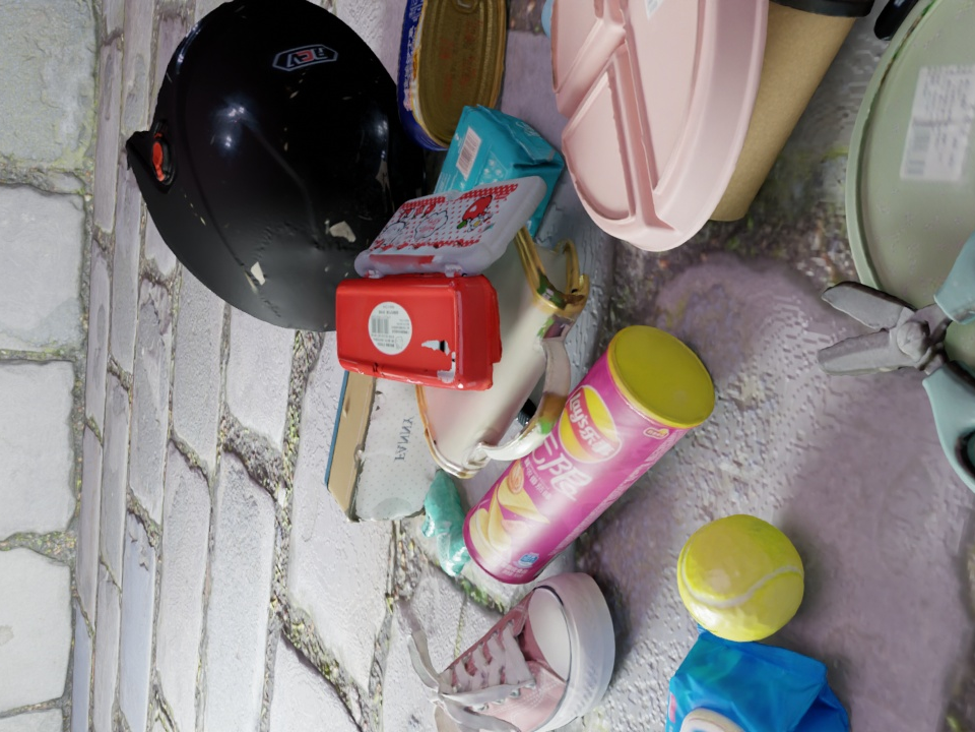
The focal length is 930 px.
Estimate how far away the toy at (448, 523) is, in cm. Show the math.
Edges: (438, 470), (449, 575)
Actual size parallel to the image plane ≈ 9.0 cm
Size in the image = sqrt((449 - 438)^2 + (575 - 470)^2) = 106 px
Depth = focal length * actual size / size in the image = 930 * 9.0 / 106 = 79.0 cm
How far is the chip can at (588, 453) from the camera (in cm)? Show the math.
Edges: (475, 562), (689, 347)
Actual size parallel to the image plane ≈ 19.8 cm
Size in the image = sqrt((689 - 475)^2 + (562 - 347)^2) = 303 px
Depth = focal length * actual size / size in the image = 930 * 19.8 / 303 = 60.8 cm
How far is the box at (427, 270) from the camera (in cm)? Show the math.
Edges: (478, 186), (478, 391)
Actual size parallel to the image plane ≈ 14.5 cm
Size in the image = 391 - 186 = 205 px
Depth = focal length * actual size / size in the image = 930 * 14.5 / 205 = 65.8 cm
